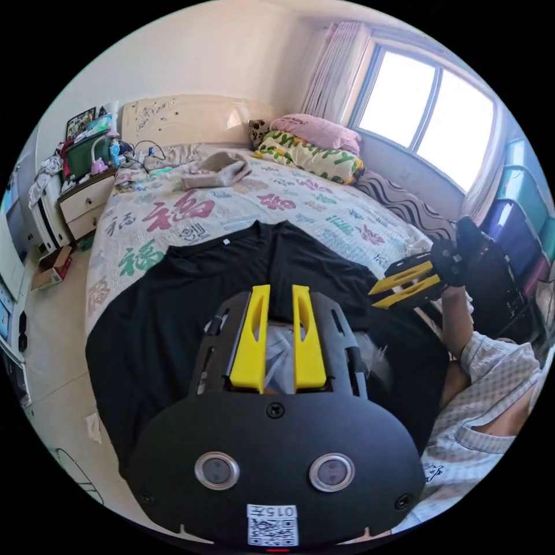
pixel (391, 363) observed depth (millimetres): 230
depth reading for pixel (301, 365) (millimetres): 66
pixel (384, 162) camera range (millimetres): 1056
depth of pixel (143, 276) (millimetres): 224
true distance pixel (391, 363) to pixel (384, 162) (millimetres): 1685
